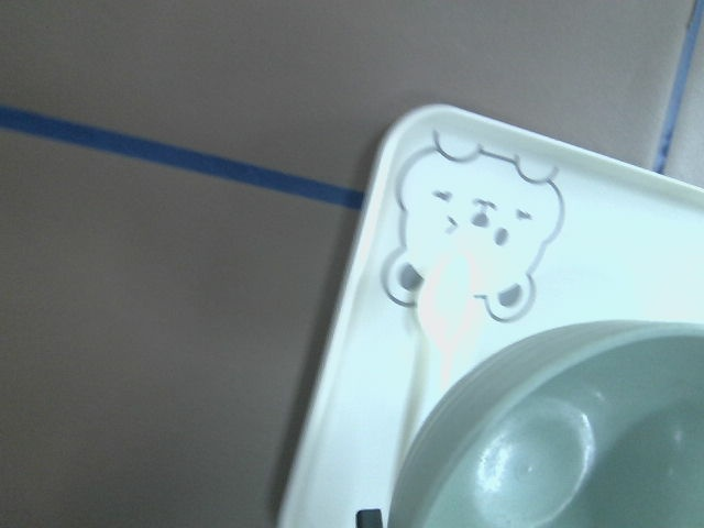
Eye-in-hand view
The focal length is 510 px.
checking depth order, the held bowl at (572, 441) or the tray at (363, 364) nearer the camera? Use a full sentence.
Of the two, the held bowl at (572, 441) and the tray at (363, 364), the one nearest the camera is the held bowl.
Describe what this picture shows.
A pale green bowl is over a white tray with a cartoon bear face drawn on it and a light-coloured spoon lying on top, all on a grey-brown surface marked with tape.
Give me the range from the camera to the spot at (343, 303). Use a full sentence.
Measured from the camera, the spot at (343, 303) is 10.7 in away.
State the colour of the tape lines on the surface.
The tape lines are blue.
